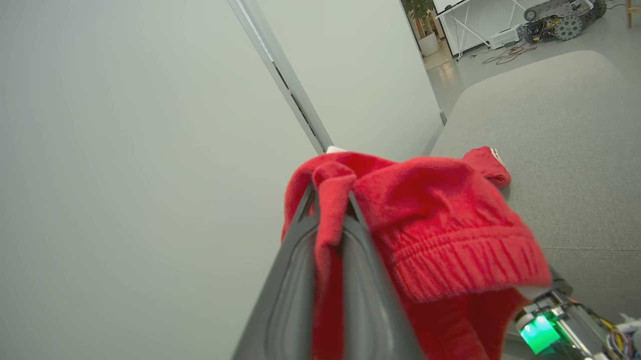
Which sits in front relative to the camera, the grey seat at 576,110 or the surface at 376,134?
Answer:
grey seat at 576,110
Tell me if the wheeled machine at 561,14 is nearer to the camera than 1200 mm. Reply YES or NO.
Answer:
NO
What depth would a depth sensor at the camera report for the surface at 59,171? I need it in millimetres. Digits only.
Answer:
350
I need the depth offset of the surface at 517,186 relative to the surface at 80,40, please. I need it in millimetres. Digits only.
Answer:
125
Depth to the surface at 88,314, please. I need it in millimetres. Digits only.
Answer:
364
